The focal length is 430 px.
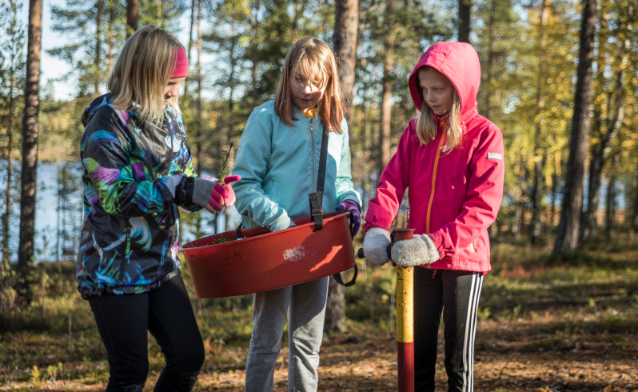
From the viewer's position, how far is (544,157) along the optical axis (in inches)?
745

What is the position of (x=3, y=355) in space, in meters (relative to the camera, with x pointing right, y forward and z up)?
(-3.48, 4.79, -1.76)

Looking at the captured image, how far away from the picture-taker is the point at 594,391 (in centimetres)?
299

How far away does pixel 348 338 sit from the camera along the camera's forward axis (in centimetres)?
534

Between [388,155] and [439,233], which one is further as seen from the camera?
[388,155]

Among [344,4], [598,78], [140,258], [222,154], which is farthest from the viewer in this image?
[598,78]

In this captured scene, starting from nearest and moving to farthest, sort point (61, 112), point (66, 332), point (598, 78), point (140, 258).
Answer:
point (140, 258), point (66, 332), point (598, 78), point (61, 112)

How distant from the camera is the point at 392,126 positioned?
21.4 metres

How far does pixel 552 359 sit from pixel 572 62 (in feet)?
36.2

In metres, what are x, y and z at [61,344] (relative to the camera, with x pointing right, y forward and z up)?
(-3.26, 5.52, -1.88)

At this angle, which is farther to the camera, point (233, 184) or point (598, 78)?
point (598, 78)

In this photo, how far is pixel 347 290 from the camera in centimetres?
859

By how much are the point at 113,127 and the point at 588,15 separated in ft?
37.5

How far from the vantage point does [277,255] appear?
187 cm

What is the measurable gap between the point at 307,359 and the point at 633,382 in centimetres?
241

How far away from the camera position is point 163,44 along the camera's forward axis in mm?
1847

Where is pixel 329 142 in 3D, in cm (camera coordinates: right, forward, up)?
(6, 232, 29)

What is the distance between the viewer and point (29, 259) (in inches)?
275

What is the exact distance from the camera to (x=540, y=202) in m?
16.6

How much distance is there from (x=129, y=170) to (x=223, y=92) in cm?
1827

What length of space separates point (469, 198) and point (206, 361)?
11.5 ft

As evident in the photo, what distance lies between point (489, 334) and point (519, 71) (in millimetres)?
16999
